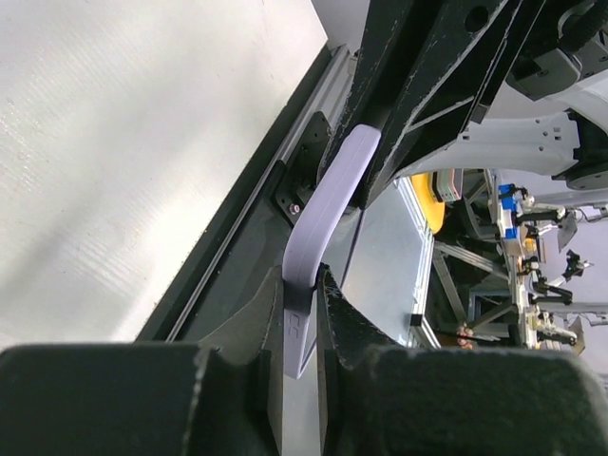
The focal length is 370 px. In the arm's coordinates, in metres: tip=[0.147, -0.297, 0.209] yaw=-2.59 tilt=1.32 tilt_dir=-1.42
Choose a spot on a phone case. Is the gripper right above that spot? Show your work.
Phone case: at (295, 328)
Spot straight below the gripper: (66, 293)
Error right in the image ≈ -0.010 m (measured in the arm's xy plane; from this camera angle, the point appears right of the landing spot)
Error up in the image ≈ -0.020 m
Image right, in the arm's axes = (cos(yaw), sin(yaw)) = (cos(-2.59), sin(-2.59)) = (-0.852, -0.524)
Image up, in the arm's axes = (-sin(yaw), cos(yaw)) = (0.524, -0.852)
Move = error right × image right + error up × image up = -0.010 × (-0.852, -0.524) + (-0.020) × (0.524, -0.852) = (-0.002, 0.022) m
Target = tip + move = (0.147, -0.297) + (-0.002, 0.022) = (0.145, -0.275) m
Distance to move = √((-0.002)² + 0.022²) = 0.022 m
Lined up (within 0.02 m)? 0.022 ≥ 0.02, so no
